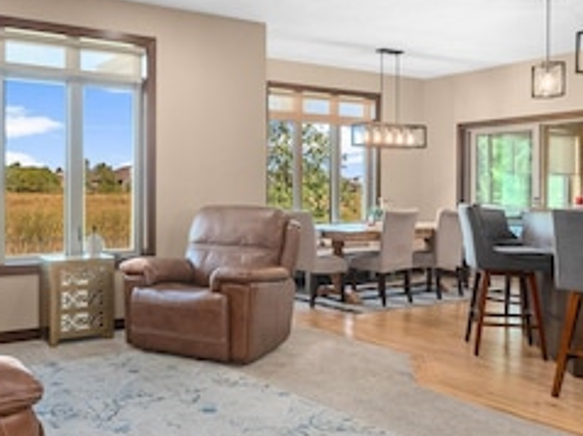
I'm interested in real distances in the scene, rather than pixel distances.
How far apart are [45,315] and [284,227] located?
191cm

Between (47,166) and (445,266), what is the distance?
4.34 metres

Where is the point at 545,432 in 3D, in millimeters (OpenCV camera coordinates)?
(1150, 1001, 3265)

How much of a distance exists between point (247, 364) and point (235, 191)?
2.10 metres

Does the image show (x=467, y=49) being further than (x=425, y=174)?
No

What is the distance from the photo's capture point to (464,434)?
10.4ft

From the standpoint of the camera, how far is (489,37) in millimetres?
7075

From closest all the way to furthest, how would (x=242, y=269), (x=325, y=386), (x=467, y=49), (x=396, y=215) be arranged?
(x=325, y=386)
(x=242, y=269)
(x=396, y=215)
(x=467, y=49)

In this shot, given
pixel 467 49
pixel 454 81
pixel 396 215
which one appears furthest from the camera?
pixel 454 81

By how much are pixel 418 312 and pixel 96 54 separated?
12.3 feet

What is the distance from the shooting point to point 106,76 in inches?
202

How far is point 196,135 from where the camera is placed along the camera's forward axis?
5.62 meters

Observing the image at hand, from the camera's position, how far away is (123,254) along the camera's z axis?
207 inches

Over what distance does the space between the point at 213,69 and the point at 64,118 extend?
4.72 feet

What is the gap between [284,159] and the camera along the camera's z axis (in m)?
8.40

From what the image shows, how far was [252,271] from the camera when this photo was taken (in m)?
4.28

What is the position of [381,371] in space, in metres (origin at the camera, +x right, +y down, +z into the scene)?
(0.53, 0.96, 4.22)

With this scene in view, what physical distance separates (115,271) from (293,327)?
1537 mm

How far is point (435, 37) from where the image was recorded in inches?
279

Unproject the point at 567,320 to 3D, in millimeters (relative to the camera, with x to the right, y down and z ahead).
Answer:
(1469, 560, 3845)

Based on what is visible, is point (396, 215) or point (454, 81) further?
point (454, 81)

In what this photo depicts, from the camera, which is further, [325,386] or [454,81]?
[454,81]

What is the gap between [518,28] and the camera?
665 centimetres
